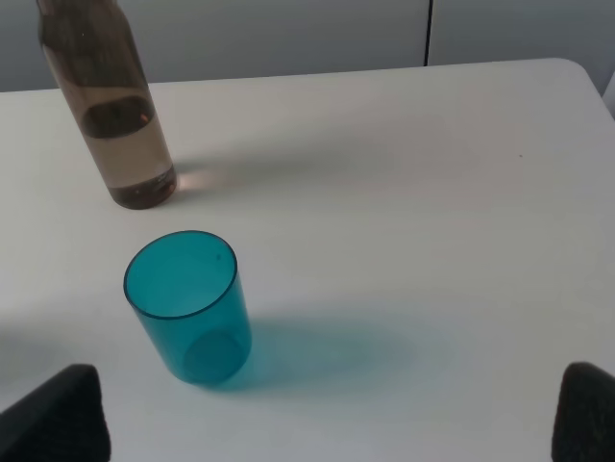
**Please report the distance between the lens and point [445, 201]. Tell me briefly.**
507 mm, roughly.

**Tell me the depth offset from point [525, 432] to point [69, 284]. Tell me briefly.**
Point [69, 284] is farther by 101 mm.

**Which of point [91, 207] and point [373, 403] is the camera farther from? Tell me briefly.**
The more distant is point [91, 207].

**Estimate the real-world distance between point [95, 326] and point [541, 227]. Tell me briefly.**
Looks like 358 mm.

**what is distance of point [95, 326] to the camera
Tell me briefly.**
The depth is 436 mm.

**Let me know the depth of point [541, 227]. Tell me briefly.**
Roughly 481 mm.

